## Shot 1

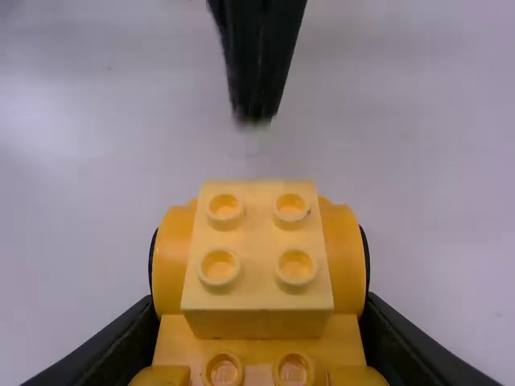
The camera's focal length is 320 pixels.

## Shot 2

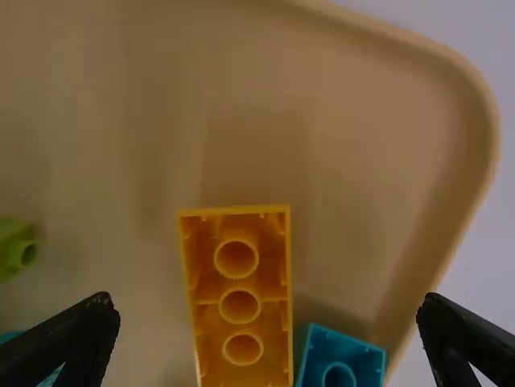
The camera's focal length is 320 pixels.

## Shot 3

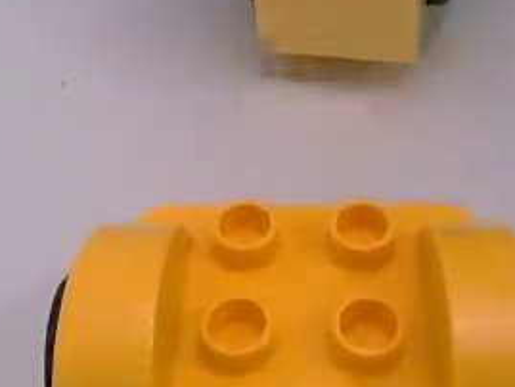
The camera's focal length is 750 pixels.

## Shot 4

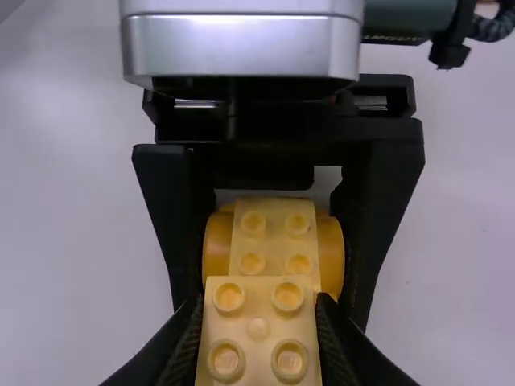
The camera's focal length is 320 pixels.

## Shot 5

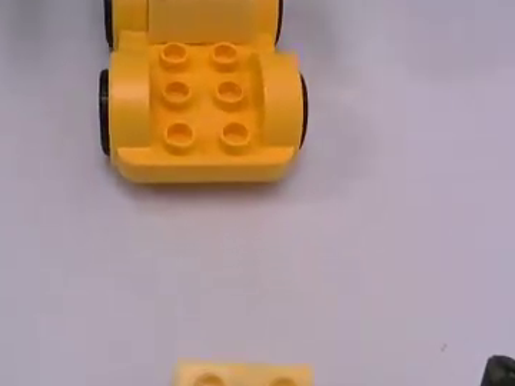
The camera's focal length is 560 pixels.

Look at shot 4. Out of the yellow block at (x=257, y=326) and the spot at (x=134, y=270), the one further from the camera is the spot at (x=134, y=270).
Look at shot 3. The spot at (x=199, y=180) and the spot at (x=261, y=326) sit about two inches from each other.
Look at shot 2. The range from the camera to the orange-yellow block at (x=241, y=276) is four inches.
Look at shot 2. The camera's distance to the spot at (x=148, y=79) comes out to four inches.
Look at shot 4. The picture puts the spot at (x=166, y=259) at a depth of four inches.
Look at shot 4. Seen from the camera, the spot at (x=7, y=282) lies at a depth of six inches.
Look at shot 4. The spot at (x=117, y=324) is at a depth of five inches.
